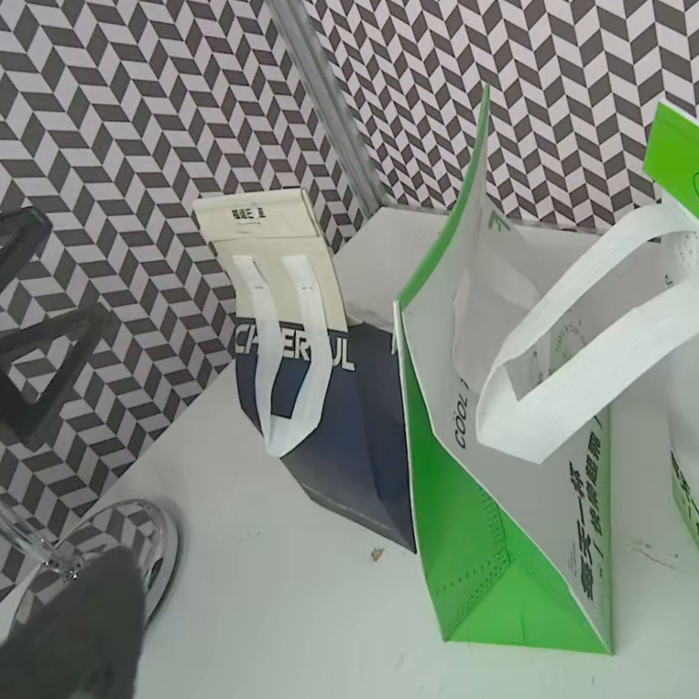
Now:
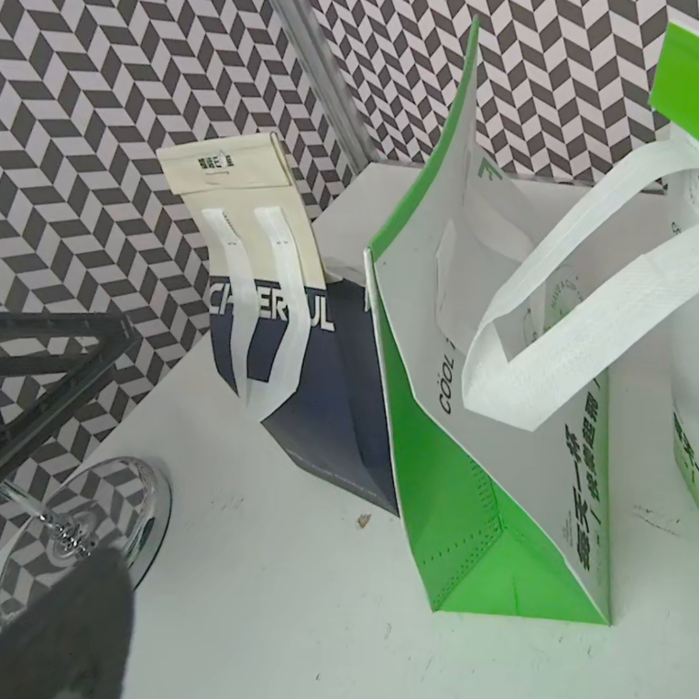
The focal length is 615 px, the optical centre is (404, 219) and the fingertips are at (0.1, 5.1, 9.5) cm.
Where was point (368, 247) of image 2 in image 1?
[396, 299]
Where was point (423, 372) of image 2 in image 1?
[441, 410]
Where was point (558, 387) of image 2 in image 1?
[563, 423]
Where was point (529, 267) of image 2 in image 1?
[536, 316]
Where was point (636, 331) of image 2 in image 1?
[631, 374]
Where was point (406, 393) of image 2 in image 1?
[426, 429]
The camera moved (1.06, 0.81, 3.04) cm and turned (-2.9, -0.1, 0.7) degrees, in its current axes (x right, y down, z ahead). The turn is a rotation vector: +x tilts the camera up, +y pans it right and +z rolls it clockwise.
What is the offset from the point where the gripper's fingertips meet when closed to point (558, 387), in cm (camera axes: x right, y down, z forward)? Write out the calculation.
In image 1: (563, 423)
Lens distortion: small
Corrected for the turn = (563, 423) rotated by (2.9, 0.1, -0.7) degrees = (564, 387)
Disparity in x = 564 − 558 = 6 px, too small to triangulate
Estimated depth ≈ 21.5 cm
Right of the camera ≈ 5.3 cm
Down from the camera ≈ 5.5 cm
Offset = (right, down, depth) − fingertips = (5.3, 5.5, 21.5) − (0.1, 5.1, 9.5) = (5.2, 0.4, 12.0) cm
Between the fingers? no
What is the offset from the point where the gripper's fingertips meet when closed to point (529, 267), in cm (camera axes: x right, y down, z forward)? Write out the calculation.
In image 1: (536, 316)
Lens distortion: small, but non-square pixels can throw off triangulation
Estimated depth ≈ 25.0 cm
Right of the camera ≈ 5.0 cm
Down from the camera ≈ 1.8 cm
Offset = (right, down, depth) − fingertips = (5.0, 1.8, 25.0) − (0.1, 5.1, 9.5) = (4.9, -3.3, 15.5) cm
Between the fingers? no
